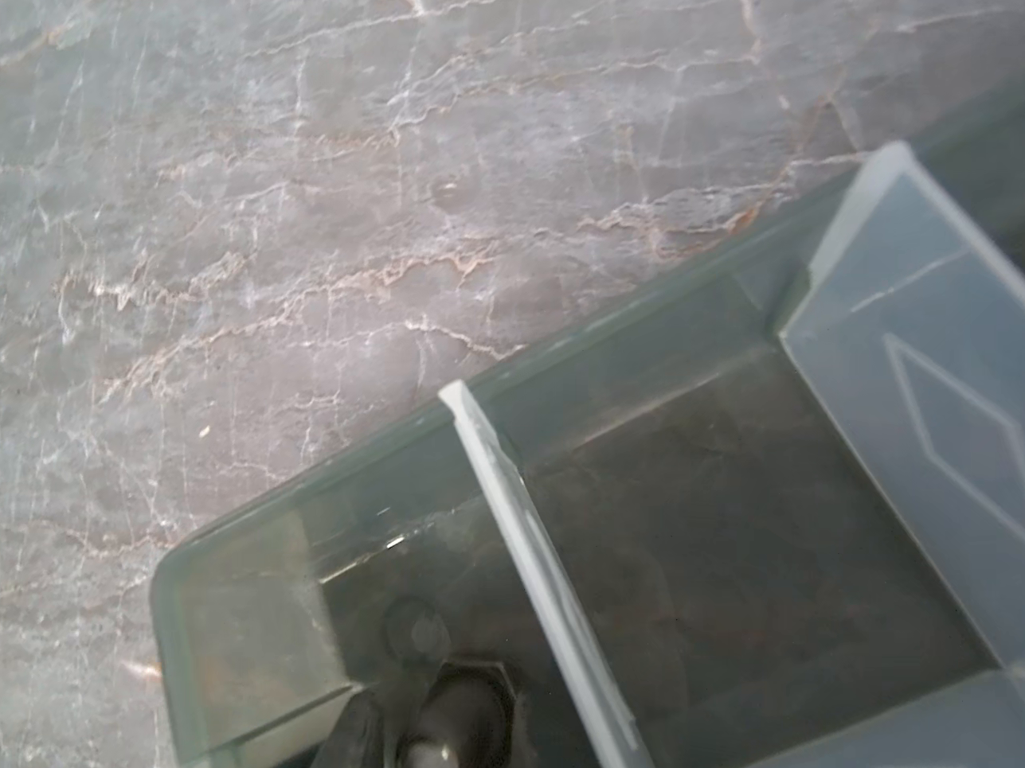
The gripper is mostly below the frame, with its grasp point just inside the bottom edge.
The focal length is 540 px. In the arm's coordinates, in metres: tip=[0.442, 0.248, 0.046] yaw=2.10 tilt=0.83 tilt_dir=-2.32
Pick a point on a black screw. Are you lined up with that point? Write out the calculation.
Black screw: pixel (462, 733)
Where the gripper would land, going straight down: (442, 732)
Offset right in the picture: about 0.005 m
Offset up in the picture: about 0.001 m
Picture right, in the arm's axes = (cos(yaw), sin(yaw)) = (cos(2.10), sin(2.10)) = (-0.505, 0.863)
Picture up, in the arm's axes = (-sin(yaw), cos(yaw)) = (-0.863, -0.505)
Move = offset right * picture right + offset up * picture up = 0.005 * (-0.505, 0.863) + 0.001 * (-0.863, -0.505) = (-0.003, 0.004) m
Target = tip + move = (0.442, 0.248) + (-0.003, 0.004) = (0.439, 0.252) m
Length of the move = sqrt((-0.003)^2 + 0.004^2) = 0.005 m
Lined up (within 0.02 m)? 0.005 < 0.02, so yes
